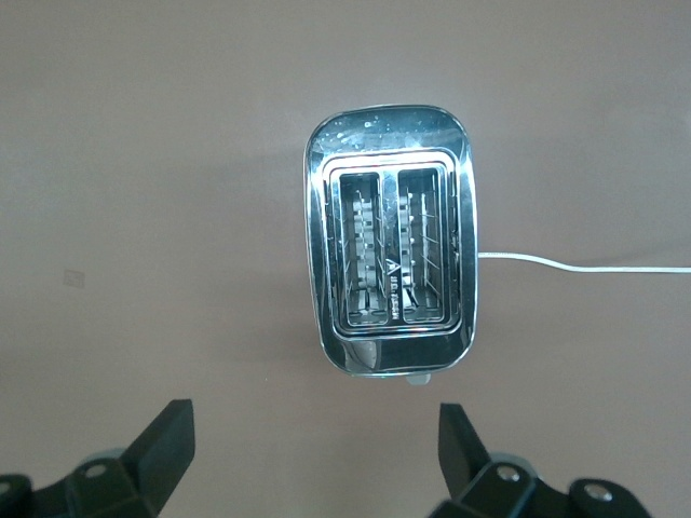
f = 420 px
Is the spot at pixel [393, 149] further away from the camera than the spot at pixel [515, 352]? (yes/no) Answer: No
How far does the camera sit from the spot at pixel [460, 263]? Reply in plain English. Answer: Its depth is about 38.2 cm.
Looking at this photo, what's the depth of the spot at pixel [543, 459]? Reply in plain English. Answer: It's about 59.7 cm away.
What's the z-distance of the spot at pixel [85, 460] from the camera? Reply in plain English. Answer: Its depth is about 61.5 cm.
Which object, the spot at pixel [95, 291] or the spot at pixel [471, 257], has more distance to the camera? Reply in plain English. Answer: My answer is the spot at pixel [95, 291].
